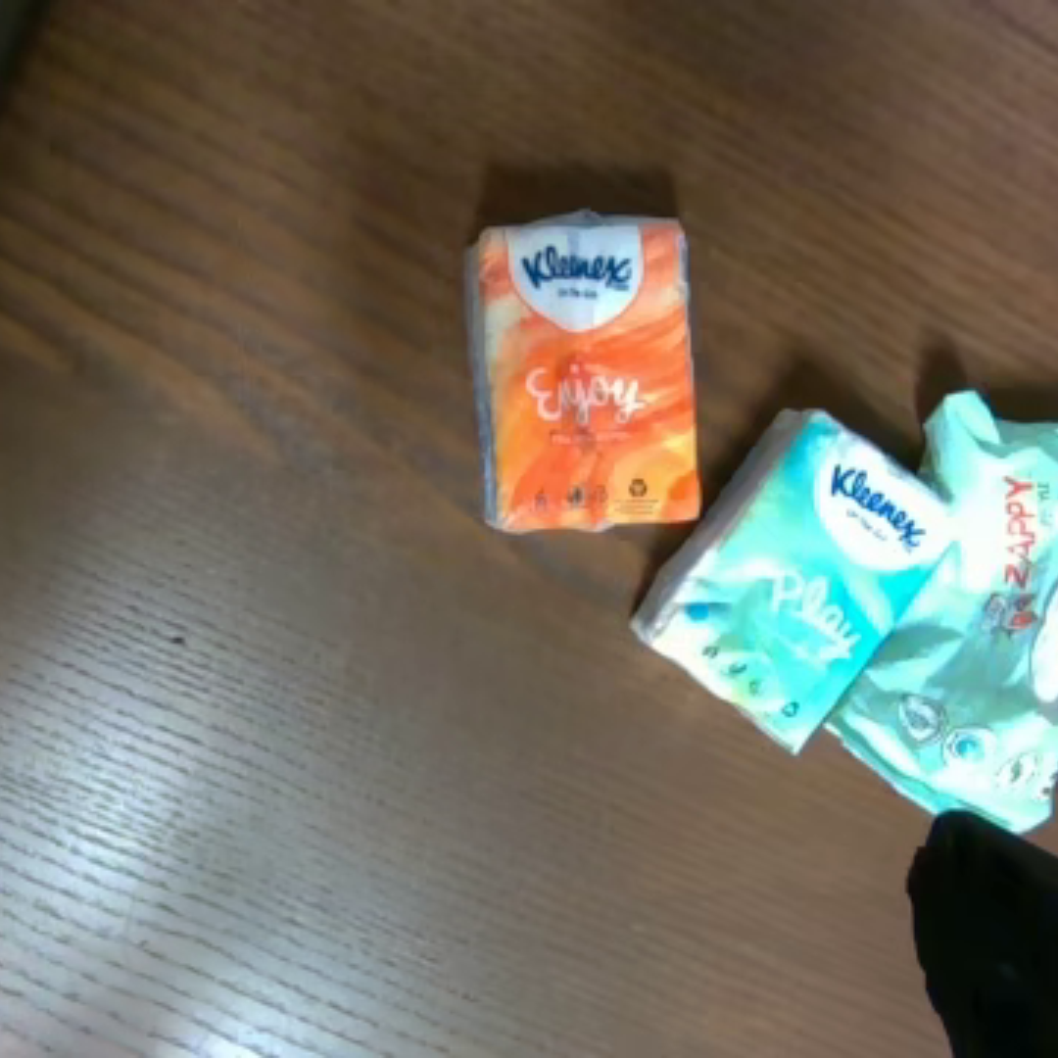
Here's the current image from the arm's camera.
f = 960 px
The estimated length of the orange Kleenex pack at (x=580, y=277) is 3 inches.
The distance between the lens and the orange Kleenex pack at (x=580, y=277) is 9 inches.
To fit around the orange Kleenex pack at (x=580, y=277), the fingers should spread 2 inches.
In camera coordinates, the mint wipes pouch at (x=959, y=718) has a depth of 10 inches.
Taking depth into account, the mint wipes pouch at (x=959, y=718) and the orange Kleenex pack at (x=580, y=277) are 6 inches apart.
